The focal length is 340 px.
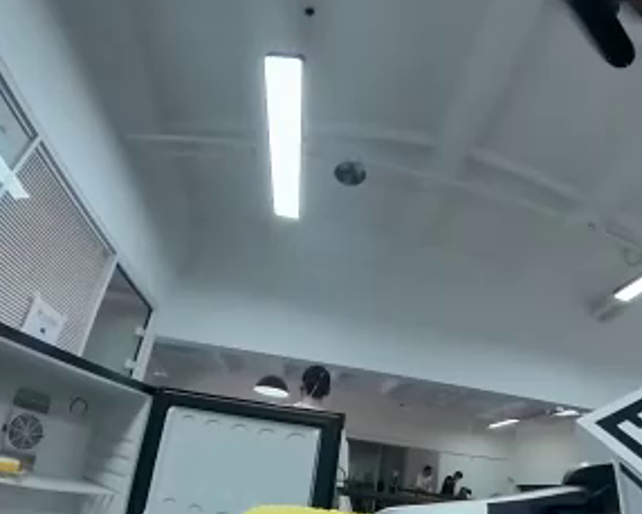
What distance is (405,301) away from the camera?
11.061 feet

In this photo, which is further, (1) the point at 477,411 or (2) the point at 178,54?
(1) the point at 477,411

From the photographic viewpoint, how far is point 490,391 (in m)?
3.018

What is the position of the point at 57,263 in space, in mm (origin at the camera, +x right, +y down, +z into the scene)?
(-1519, -42, 1674)

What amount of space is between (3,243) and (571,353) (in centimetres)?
500.3

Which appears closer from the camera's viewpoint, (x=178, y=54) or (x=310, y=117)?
(x=178, y=54)

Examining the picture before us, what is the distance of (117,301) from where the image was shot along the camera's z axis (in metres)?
2.501

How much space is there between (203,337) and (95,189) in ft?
5.281

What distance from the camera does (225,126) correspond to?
9.296 feet

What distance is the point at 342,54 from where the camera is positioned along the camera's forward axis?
241.4 centimetres

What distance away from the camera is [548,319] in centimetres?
352.8

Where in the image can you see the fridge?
[21, 488]

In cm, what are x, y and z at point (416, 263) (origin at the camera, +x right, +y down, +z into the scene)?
(100.6, 4.9, 361.0)

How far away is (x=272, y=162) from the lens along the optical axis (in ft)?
7.054

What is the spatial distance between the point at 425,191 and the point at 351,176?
4.359ft

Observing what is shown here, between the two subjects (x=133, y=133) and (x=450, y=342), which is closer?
(x=133, y=133)

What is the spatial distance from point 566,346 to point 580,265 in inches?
36.44

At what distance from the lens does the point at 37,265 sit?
59.18 inches
